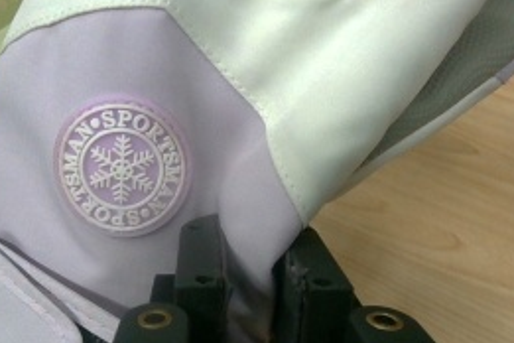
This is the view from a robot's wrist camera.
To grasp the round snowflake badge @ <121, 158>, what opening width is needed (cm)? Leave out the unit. 2.6
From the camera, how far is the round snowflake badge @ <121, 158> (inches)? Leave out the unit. 3.3
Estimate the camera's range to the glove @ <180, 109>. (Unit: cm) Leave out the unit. 8.3
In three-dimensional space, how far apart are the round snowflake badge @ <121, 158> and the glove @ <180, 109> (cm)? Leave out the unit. 1.5
